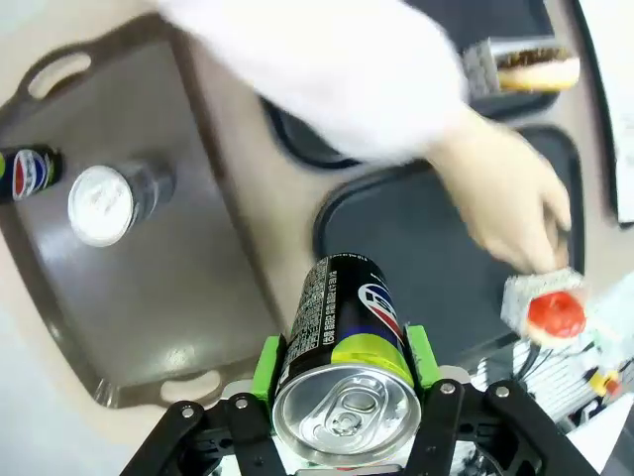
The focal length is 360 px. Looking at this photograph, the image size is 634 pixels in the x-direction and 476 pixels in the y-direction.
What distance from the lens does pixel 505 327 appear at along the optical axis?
421mm

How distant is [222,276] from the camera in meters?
0.361

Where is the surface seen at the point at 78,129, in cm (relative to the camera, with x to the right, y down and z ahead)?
(-24.4, -11.6, 29.8)

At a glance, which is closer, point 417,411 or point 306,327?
point 417,411

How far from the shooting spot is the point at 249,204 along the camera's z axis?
13.53 inches

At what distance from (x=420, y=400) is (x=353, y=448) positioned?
3.2 centimetres

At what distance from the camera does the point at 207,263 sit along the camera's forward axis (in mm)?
355

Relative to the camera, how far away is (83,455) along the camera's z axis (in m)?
0.448

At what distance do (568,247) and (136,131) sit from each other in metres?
0.525

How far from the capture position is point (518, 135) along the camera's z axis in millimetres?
342

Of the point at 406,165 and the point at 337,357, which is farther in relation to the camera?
the point at 406,165

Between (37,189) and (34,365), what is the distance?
0.949 ft

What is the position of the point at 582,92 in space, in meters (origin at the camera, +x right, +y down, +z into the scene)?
(0.331, -0.187, 0.330)

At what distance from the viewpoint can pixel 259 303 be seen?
0.375 m

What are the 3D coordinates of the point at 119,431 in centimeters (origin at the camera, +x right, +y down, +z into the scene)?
(-29.4, 28.1, 42.5)

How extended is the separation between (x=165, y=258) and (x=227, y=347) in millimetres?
122

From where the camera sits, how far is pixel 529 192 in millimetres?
218

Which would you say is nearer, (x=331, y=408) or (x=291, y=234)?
(x=331, y=408)

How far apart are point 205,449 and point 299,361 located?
0.152ft

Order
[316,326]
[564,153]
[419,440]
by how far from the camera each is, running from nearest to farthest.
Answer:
[419,440]
[316,326]
[564,153]

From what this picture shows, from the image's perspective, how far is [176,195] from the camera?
33.1 centimetres

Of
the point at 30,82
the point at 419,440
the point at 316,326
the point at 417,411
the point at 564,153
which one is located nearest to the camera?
the point at 419,440

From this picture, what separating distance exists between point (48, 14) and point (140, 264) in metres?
0.311
